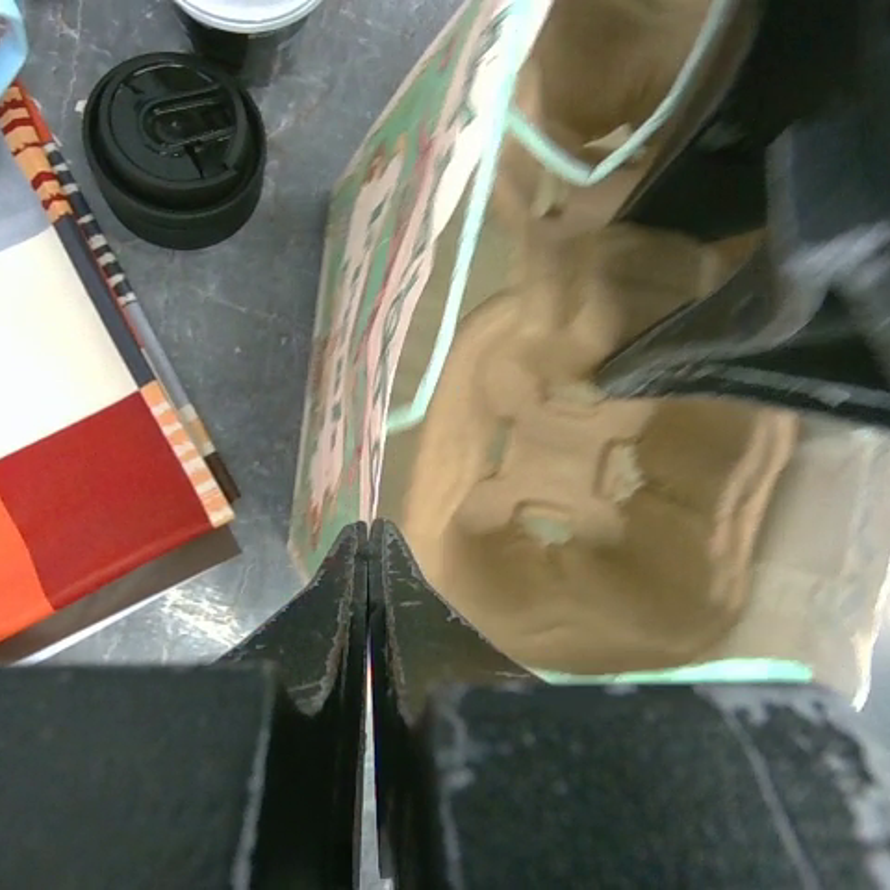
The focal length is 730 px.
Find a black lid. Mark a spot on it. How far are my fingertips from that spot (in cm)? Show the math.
Where the fingertips would meet: at (369, 538), depth ~ 14.9 cm
Black lid: at (175, 138), depth ~ 35.2 cm
Forward = object depth - fingertip depth = 35.2 - 14.9 = 20.3 cm
Right of the fingertips ~ -9.7 cm
Down from the fingertips ~ -16.9 cm
Distance = sqrt(forward**2 + right**2 + down**2) = sqrt(20.3**2 + (-9.7)**2 + (-16.9)**2) = 28.1 cm
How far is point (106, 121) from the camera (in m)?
0.342
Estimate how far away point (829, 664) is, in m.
0.182
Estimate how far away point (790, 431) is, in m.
0.196
